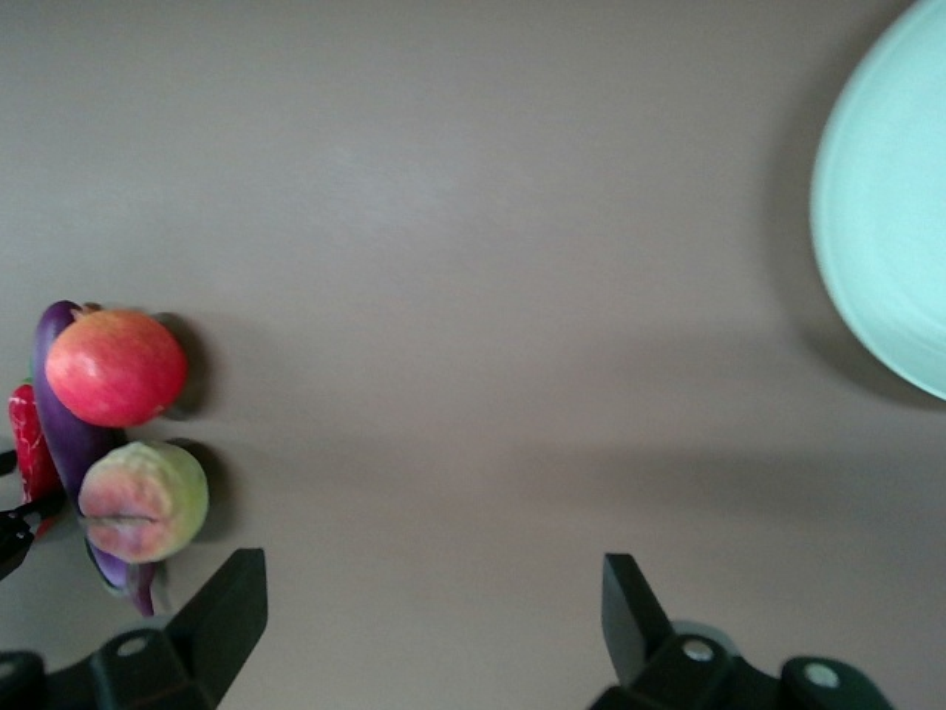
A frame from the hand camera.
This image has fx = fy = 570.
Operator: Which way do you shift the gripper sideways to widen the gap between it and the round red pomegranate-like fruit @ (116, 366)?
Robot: Right.
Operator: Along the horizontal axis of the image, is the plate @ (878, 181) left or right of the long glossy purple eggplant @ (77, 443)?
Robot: Right.
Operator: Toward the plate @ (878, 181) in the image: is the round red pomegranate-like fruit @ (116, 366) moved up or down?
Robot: Up.
